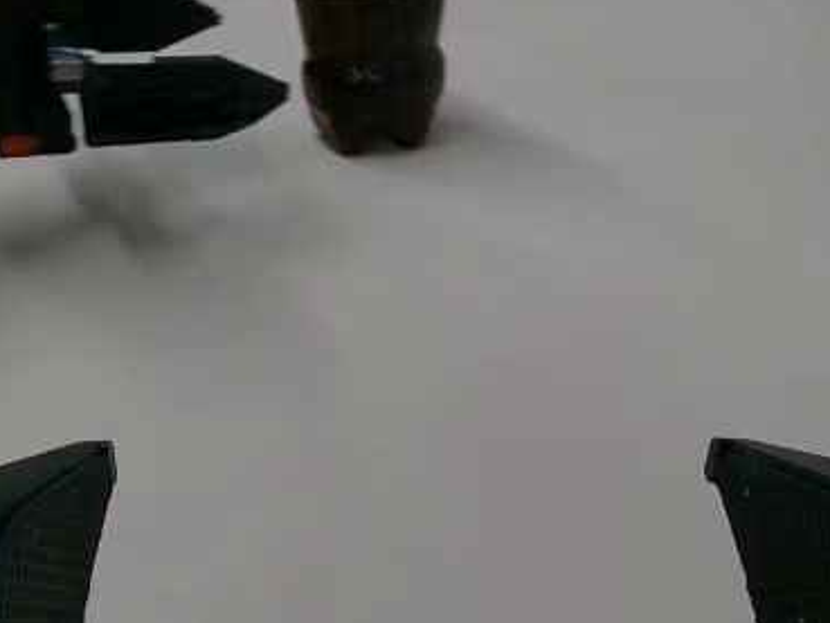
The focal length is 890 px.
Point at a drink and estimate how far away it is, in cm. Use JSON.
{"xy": [367, 14], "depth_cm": 33.9}
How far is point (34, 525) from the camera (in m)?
0.079
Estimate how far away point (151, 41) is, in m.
0.349
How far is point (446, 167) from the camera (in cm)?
35.3
